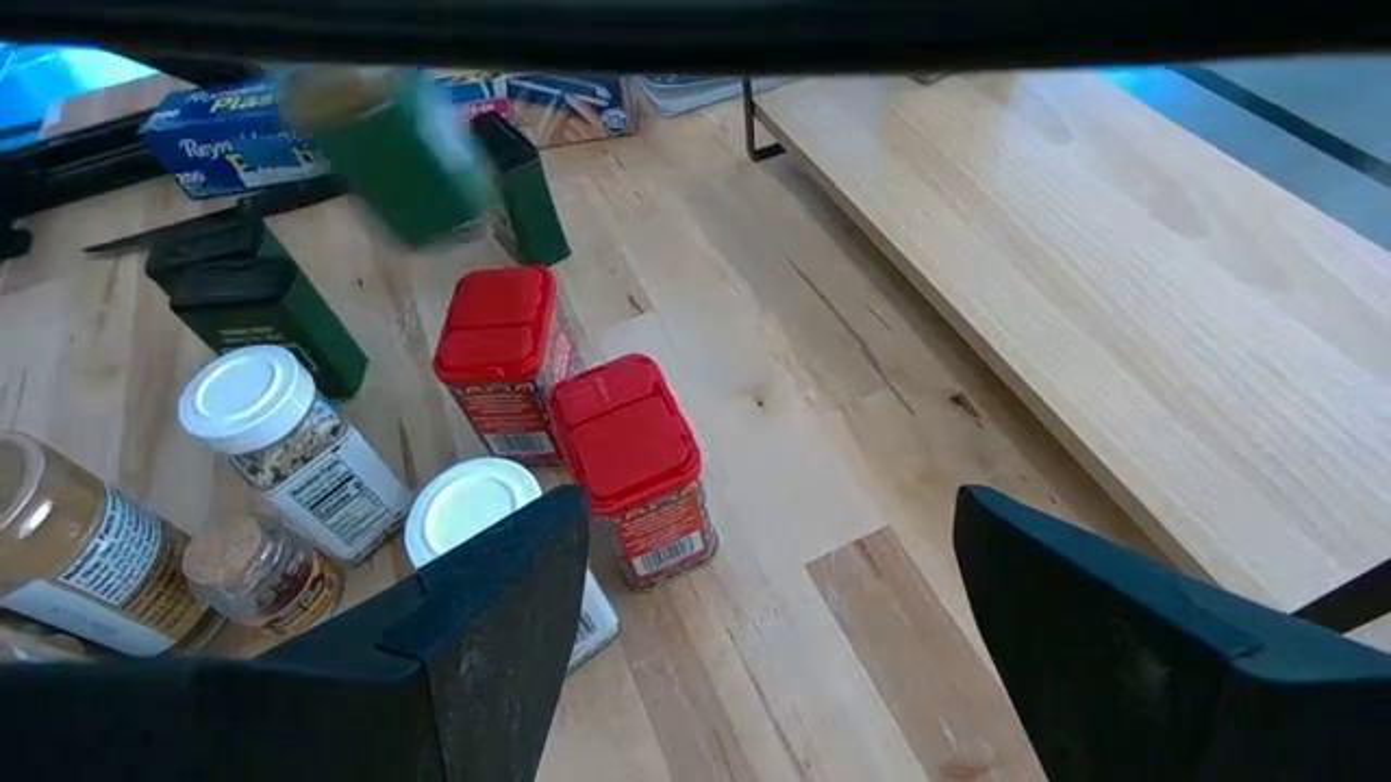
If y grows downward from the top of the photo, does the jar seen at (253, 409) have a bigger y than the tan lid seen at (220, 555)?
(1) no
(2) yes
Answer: 1
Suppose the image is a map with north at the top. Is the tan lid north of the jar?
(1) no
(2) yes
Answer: 1
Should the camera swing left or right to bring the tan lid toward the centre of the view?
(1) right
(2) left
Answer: 2
